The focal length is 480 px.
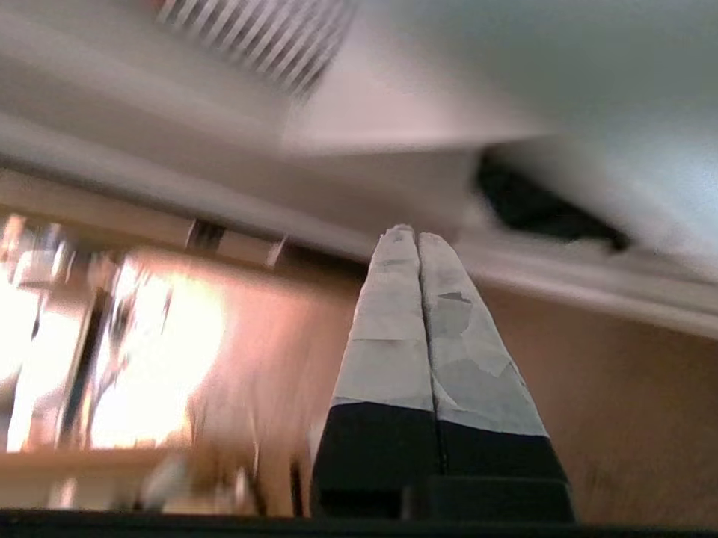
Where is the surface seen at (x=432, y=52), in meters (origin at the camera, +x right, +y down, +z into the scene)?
(0.082, -0.239, 0.531)

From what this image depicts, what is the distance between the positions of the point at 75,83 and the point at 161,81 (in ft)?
0.342

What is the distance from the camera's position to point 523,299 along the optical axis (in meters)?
0.980

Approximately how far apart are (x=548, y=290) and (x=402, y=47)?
0.513 metres

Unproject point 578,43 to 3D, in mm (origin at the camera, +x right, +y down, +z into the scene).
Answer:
(181, -186, 392)

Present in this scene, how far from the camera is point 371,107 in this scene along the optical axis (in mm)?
602

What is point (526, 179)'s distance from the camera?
85.1cm

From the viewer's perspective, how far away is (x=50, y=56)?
23.46 inches

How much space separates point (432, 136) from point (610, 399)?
23.32 inches

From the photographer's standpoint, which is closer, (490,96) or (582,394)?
(490,96)

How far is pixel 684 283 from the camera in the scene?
0.695m

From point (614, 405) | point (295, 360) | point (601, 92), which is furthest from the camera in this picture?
point (295, 360)

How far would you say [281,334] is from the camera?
168.7cm

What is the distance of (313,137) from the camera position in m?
0.702

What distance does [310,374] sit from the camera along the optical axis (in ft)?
4.936

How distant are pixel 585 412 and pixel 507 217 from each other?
1.231 feet

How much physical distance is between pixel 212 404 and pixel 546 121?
6.063 ft

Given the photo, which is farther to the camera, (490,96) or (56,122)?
(56,122)

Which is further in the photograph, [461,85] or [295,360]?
[295,360]

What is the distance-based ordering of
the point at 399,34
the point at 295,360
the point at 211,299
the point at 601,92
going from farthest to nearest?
the point at 211,299 → the point at 295,360 → the point at 399,34 → the point at 601,92

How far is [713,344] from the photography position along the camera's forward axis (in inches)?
28.12

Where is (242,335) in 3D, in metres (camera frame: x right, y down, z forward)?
(-0.461, 0.267, 1.923)

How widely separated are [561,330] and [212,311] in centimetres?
169.0
